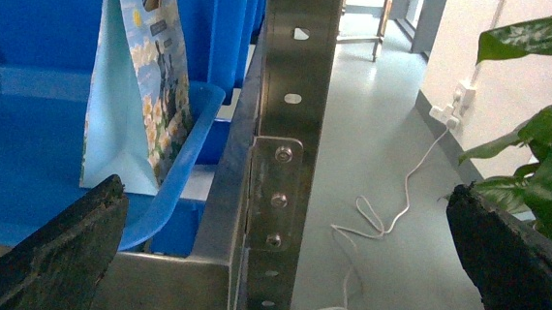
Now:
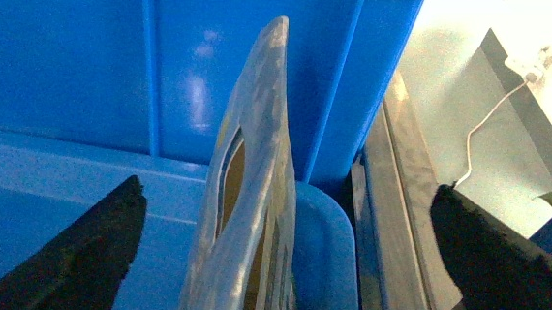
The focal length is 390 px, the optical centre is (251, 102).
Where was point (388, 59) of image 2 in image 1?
[239, 8]
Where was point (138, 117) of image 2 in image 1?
hidden
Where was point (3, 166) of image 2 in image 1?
[30, 83]
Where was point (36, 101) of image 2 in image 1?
[55, 43]
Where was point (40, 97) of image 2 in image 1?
[58, 40]
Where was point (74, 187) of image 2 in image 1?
[72, 93]
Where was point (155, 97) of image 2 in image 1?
hidden
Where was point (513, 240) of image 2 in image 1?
on the gripper
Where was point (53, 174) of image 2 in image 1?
[60, 86]
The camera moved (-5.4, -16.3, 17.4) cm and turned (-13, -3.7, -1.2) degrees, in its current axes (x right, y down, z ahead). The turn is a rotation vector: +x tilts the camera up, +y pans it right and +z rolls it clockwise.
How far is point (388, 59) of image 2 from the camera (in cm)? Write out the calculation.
Same point in image 1: (239, 8)
Lens distortion: small
With the camera's turn undone = (239, 8) rotated by (13, 3.7, 1.2) degrees = (267, -93)
Parallax in y = -93 − 59 = -152 px
Pixels from centre = -93 − 102 = -195 px
Depth = (focal length × move down − pixels from centre × move ahead) / parallax = (390 × (-16.3) − (-195) × 17.4) / (-152) = (-6357 − (-3393)) / (-152) = -2964 / (-152) = 19.5 cm
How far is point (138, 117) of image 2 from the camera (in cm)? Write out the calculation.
Same point in image 1: hidden, so can't triangulate
Depth ≈ 23.2 cm
